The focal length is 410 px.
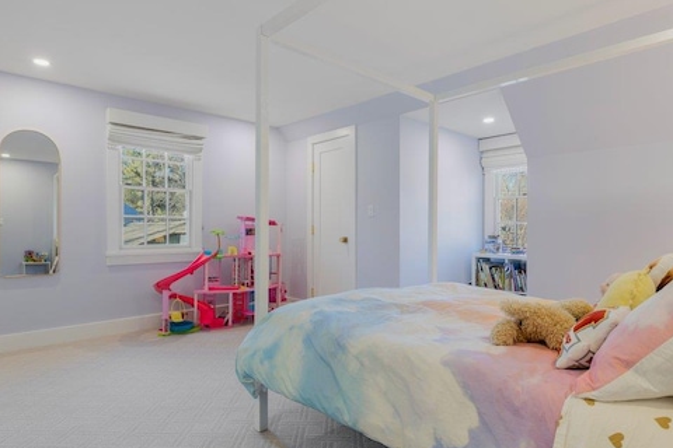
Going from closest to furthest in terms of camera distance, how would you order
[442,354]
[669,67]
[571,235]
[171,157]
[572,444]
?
[572,444]
[442,354]
[669,67]
[571,235]
[171,157]

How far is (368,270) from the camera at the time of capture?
4424 millimetres

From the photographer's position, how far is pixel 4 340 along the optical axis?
331cm

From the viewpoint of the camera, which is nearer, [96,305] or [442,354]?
[442,354]

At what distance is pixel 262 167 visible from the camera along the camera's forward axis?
2.05 metres

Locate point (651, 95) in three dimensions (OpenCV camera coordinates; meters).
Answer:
(2.04, -0.84, 2.71)

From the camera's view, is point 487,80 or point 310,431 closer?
point 310,431

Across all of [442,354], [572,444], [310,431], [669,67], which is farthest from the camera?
[669,67]

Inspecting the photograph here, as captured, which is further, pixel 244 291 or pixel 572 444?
pixel 244 291

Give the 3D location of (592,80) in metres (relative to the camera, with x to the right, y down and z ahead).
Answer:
(1.75, -0.99, 2.84)

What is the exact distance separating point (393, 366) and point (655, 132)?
271 cm

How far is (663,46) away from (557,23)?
24.7 inches

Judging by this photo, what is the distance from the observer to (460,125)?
4.61m

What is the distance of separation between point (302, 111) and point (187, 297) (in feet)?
7.66

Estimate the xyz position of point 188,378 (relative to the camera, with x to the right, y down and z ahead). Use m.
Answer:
(-1.02, 1.07, 2.80)

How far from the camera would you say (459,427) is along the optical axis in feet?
4.06

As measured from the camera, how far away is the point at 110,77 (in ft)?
11.4

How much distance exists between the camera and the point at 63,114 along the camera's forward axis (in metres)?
3.63

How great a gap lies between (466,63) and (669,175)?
5.22 ft

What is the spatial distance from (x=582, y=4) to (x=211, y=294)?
3.94m

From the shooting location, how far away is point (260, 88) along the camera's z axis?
206cm

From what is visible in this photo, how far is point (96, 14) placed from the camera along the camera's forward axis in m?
2.46

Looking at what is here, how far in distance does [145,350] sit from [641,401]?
3.41 metres
